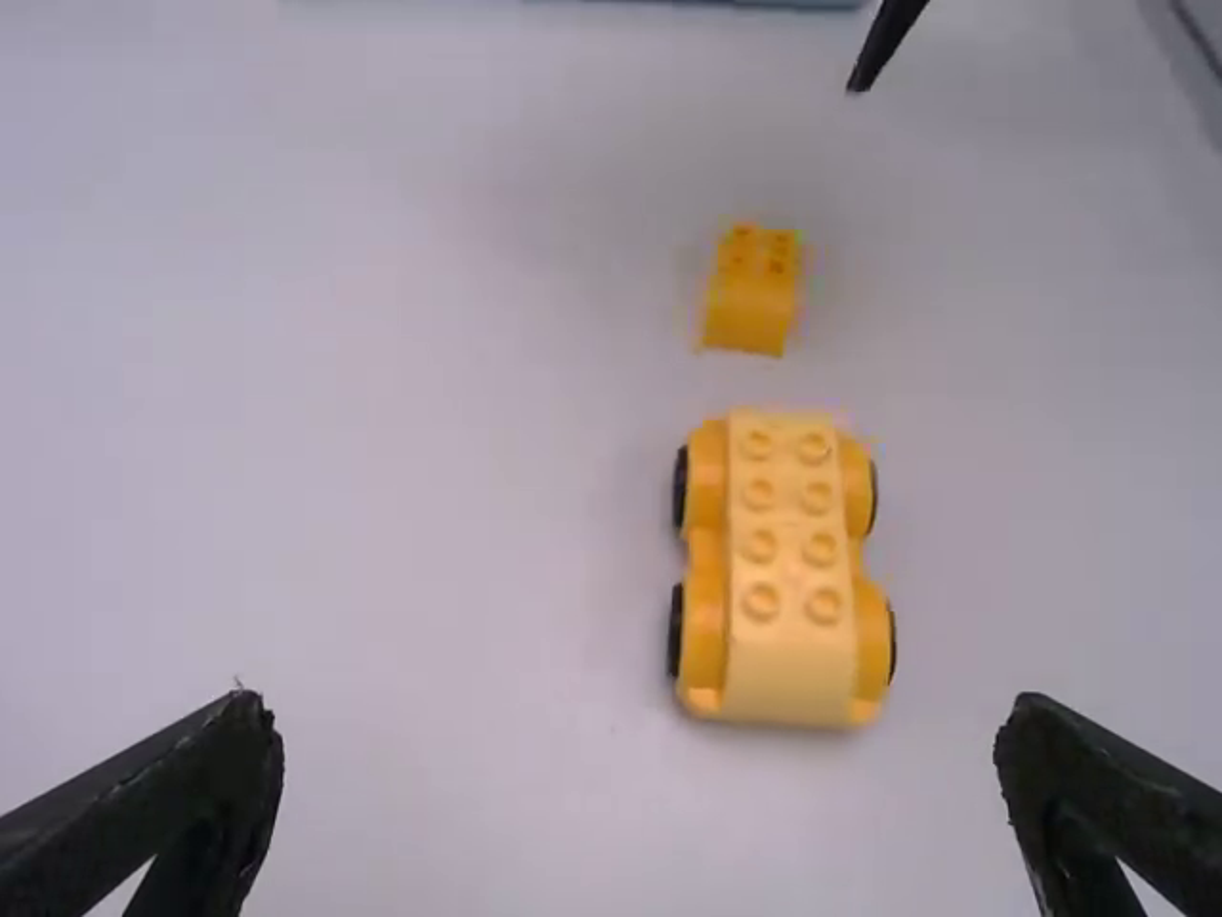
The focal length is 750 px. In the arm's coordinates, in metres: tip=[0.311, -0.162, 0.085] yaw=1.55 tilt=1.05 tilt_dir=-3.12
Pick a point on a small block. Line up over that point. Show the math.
Small block: at (755, 293)
Where the gripper would land: (661, 856)
Offset right in the picture ≈ 0.040 m
Offset up in the picture ≈ 0.184 m
Picture right, in the arm's axes = (cos(yaw), sin(yaw)) = (cos(1.55), sin(1.55)) = (0.021, 1.000)
Picture up, in the arm's axes = (-sin(yaw), cos(yaw)) = (-1.000, 0.021)
Move = offset right × picture right + offset up × picture up = 0.040 × (0.021, 1.000) + 0.184 × (-1.000, 0.021) = (-0.183, 0.044) m
New position = tip + move = (0.311, -0.162) + (-0.183, 0.044) = (0.128, -0.118) m
Distance to move = √((-0.183)² + 0.044²) = 0.188 m
Already lined up (within 0.02 m)? 0.188 ≥ 0.02, so no
